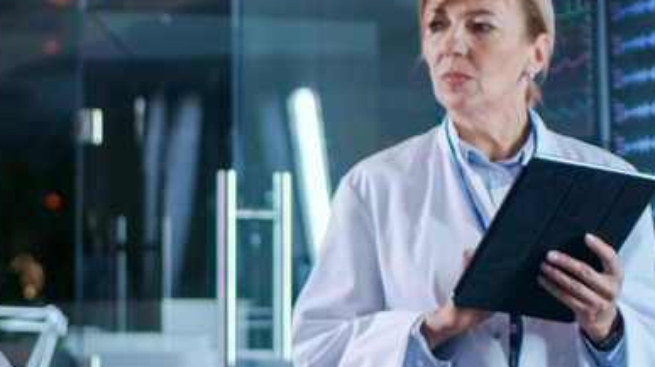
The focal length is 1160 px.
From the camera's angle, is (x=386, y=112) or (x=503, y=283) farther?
(x=386, y=112)

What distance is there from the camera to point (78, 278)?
4257 mm

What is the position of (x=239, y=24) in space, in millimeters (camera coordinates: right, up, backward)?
(-272, 490, -3601)

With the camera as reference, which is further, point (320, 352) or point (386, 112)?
point (386, 112)

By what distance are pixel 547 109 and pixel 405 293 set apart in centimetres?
64

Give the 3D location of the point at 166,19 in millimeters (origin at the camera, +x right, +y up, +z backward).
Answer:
(-548, 560, -3954)

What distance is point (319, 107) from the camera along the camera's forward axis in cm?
324

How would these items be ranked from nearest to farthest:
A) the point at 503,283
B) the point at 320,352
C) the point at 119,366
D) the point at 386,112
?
the point at 503,283, the point at 320,352, the point at 386,112, the point at 119,366

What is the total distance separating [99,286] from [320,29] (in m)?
1.46

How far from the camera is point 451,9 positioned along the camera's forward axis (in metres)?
2.12

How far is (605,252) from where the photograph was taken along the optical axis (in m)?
1.72

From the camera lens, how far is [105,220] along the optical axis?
4.16m

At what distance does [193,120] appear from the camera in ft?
12.4

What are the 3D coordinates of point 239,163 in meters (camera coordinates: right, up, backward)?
(-0.27, 0.06, -3.53)

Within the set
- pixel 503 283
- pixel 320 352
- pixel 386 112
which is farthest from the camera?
pixel 386 112

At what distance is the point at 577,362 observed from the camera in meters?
1.84

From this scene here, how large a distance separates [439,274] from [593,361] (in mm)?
272

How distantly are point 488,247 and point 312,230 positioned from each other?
1.60 meters

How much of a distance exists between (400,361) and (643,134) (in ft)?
2.51

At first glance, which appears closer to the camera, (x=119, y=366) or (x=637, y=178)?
(x=637, y=178)

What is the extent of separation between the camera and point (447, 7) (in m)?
2.12

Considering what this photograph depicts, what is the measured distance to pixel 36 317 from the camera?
4363 millimetres

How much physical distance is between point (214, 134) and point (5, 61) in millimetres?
1312
